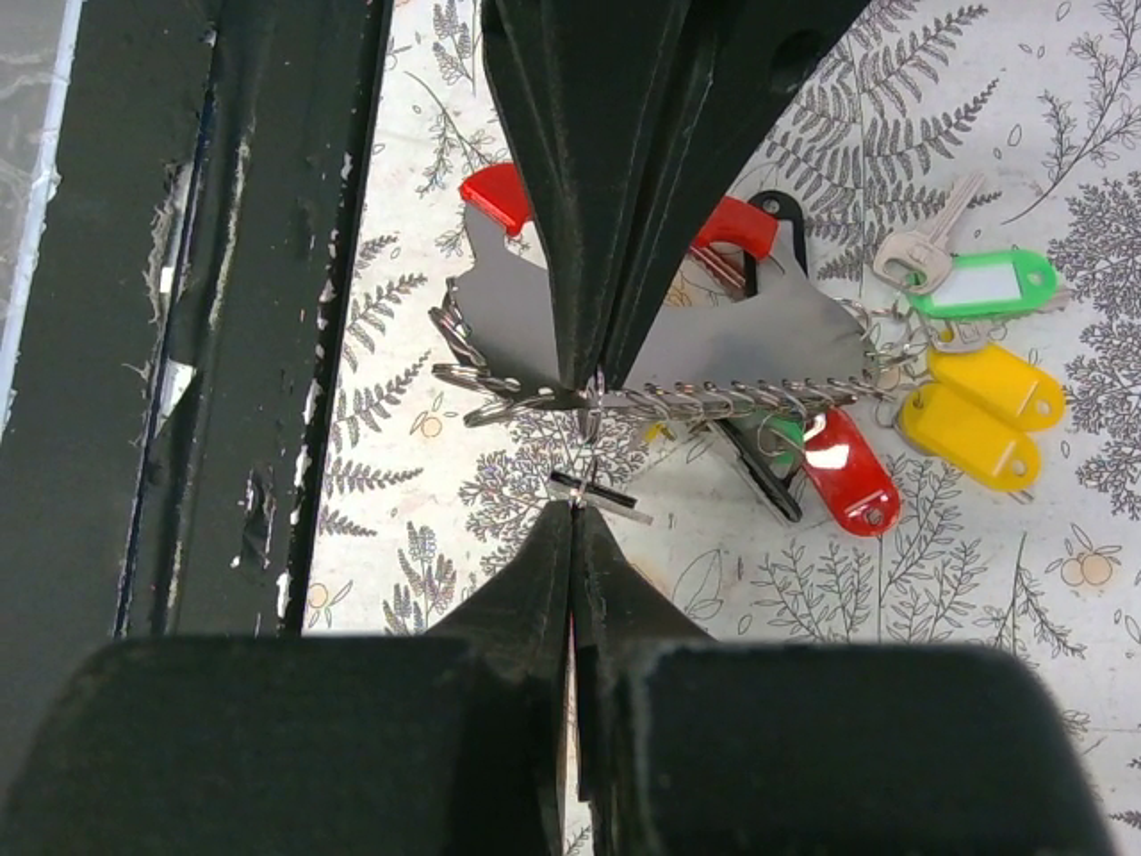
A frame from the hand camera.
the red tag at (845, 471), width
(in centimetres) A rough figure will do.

My estimate is 2 centimetres.

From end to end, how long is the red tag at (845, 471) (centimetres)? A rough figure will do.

About 4 centimetres, I think.

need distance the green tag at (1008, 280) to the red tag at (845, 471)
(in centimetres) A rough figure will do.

Roughly 9 centimetres.

